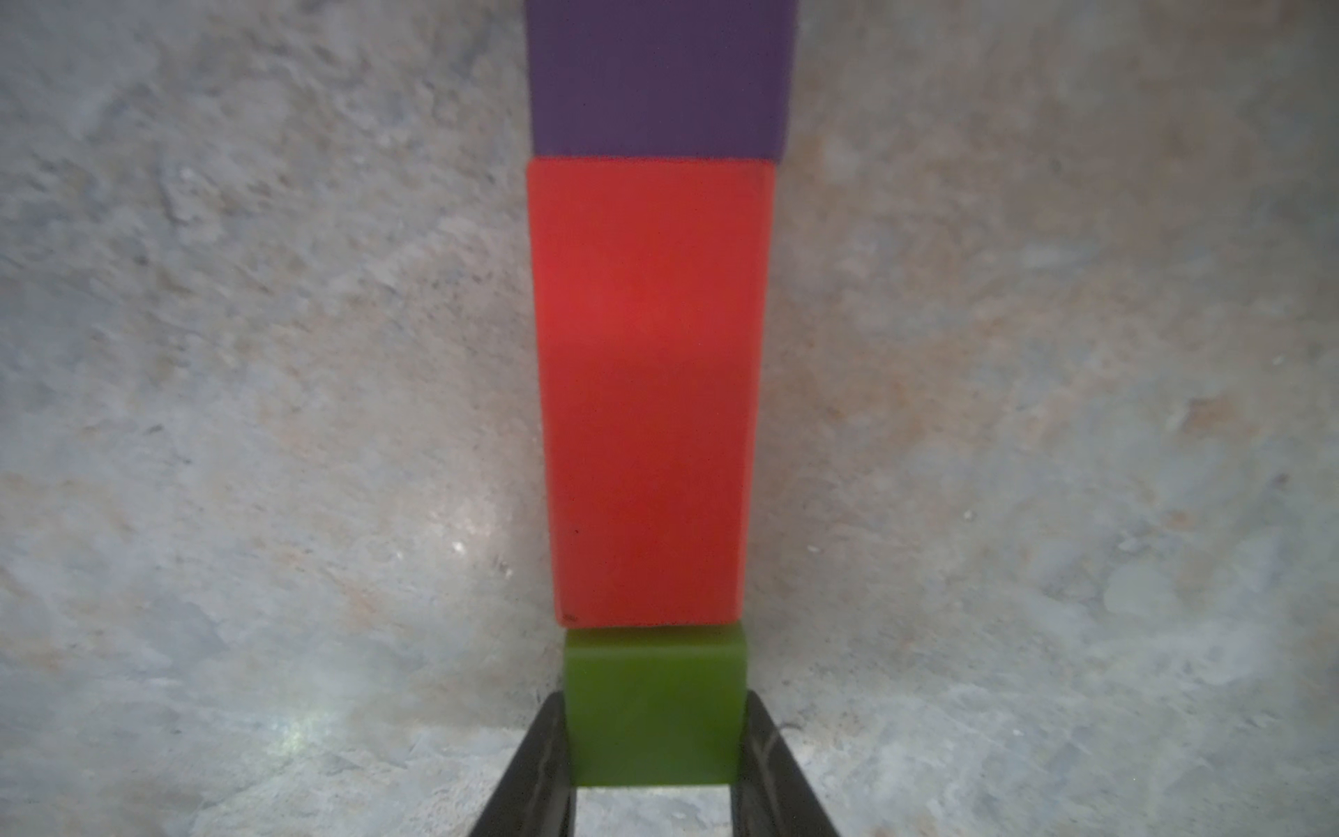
The true width of the green block at (x=653, y=684) is 29 mm.
